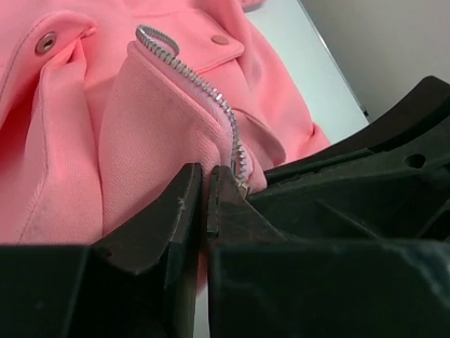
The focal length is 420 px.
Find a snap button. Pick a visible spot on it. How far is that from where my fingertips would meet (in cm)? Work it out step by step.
Where the fingertips would meet: at (205, 174), depth ≈ 14.9 cm
Snap button: at (48, 41), depth ≈ 23.7 cm
Ahead = object depth - fingertip depth = 23.7 - 14.9 = 8.8 cm
Right of the fingertips ≈ -9.2 cm
Down from the fingertips ≈ -6.5 cm
Distance = √(ahead² + right² + down²) = √(8.8² + (-9.2)² + (-6.5)²) = 14.3 cm
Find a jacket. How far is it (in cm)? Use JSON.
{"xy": [69, 54], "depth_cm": 25.9}
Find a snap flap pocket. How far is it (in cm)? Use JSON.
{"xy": [208, 46], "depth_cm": 39.5}
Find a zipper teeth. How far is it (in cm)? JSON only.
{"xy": [150, 40], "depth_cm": 16.7}
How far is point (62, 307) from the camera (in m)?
0.04
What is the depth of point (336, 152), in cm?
21.1
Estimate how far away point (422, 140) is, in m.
0.20
